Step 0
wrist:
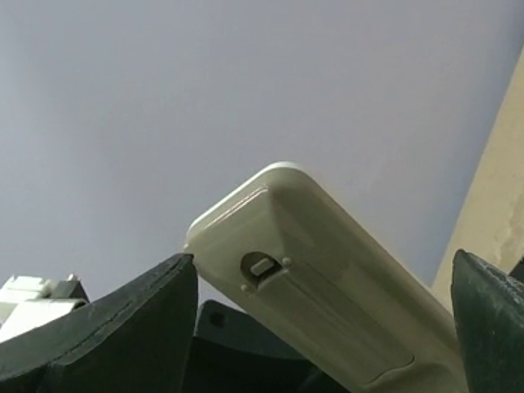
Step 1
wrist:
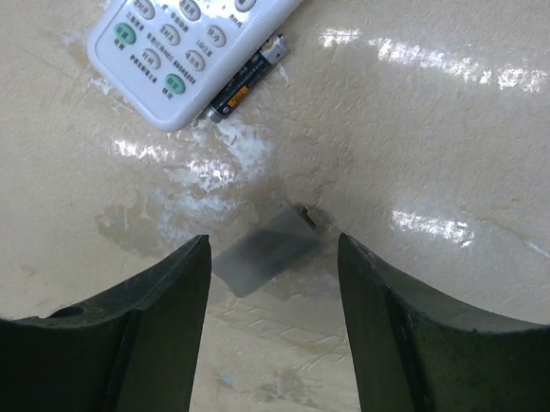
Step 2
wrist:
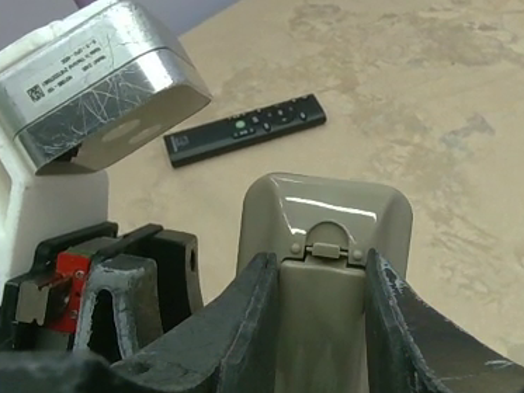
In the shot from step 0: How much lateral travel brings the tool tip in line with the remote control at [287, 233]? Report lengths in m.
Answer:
0.010 m left
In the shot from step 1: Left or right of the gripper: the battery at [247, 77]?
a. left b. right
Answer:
a
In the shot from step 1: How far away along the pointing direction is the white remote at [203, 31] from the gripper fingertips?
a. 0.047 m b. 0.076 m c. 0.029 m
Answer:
a
